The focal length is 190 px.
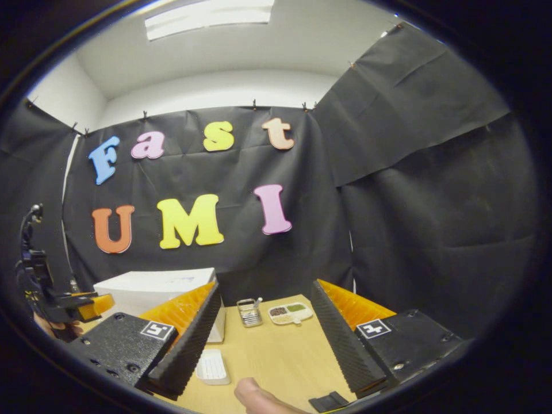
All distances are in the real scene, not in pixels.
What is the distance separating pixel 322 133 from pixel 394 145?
22.77 inches

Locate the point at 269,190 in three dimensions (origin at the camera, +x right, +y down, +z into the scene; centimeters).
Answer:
(-3.3, -10.9, 103.4)

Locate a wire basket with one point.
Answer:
(249, 312)

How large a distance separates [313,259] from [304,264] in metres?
0.064

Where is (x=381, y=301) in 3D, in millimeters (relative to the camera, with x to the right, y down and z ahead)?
(578, 552, 734)

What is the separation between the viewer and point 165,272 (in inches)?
24.50

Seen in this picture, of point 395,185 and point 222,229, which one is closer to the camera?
point 395,185

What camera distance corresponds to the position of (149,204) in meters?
0.851

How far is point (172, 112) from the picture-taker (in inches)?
39.19

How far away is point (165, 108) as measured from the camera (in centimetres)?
101.0

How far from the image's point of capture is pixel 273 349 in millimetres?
389

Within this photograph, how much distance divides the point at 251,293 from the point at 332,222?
651 millimetres

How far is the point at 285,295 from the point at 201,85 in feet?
6.410

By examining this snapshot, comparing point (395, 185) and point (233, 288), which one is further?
point (233, 288)

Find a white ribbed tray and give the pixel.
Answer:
(213, 366)

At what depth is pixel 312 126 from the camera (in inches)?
45.37

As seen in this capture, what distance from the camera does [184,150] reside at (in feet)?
3.223

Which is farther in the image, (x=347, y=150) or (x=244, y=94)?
(x=244, y=94)

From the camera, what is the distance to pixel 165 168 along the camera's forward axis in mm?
920
